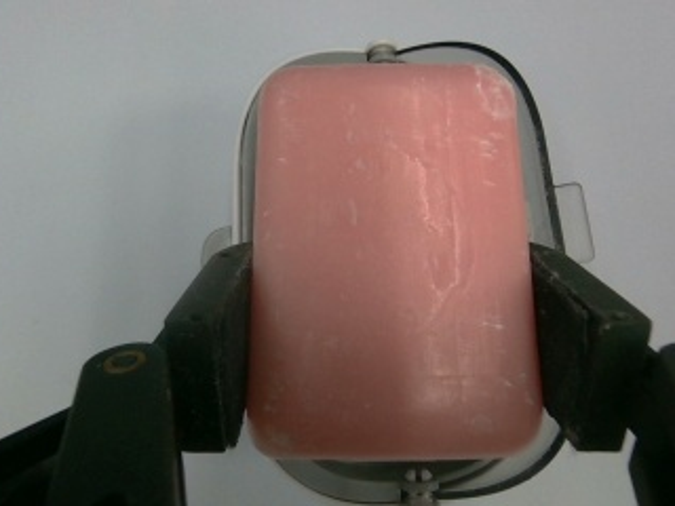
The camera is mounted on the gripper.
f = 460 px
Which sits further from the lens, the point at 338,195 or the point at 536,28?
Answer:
It's the point at 536,28.
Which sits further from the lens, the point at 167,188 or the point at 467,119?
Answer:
It's the point at 167,188.
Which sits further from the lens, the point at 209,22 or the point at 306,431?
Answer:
It's the point at 209,22.
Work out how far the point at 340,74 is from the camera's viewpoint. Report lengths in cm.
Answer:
Looks like 9.1 cm.
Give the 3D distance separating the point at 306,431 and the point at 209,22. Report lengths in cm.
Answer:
Somewhere around 18.6 cm.
